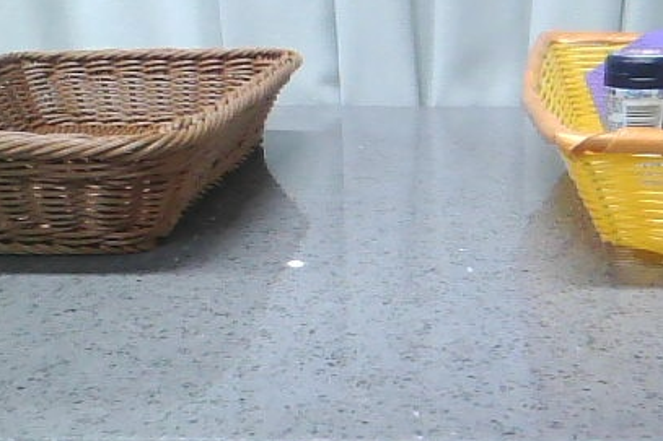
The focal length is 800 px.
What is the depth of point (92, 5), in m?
0.823
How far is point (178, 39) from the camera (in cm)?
83.6
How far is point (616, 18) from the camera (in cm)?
79.9
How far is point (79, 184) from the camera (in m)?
0.372
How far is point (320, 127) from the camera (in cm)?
84.9
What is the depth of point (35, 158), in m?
0.350
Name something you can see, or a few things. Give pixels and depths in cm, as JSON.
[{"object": "white curtain", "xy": [360, 25], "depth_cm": 80.0}]
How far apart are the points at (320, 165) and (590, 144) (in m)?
0.582
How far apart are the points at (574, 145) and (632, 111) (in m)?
0.166
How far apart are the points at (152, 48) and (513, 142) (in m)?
0.393
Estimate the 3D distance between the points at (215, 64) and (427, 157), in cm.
29.2
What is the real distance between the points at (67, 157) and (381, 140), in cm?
52.4
